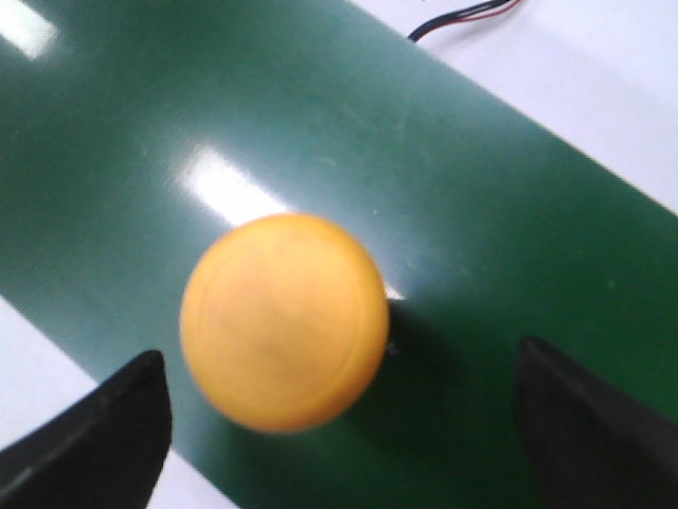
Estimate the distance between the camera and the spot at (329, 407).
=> 104 mm
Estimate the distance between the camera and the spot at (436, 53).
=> 252 mm
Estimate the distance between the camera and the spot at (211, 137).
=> 178 mm
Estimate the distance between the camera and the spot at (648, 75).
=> 242 mm
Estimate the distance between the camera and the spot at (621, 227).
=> 162 mm
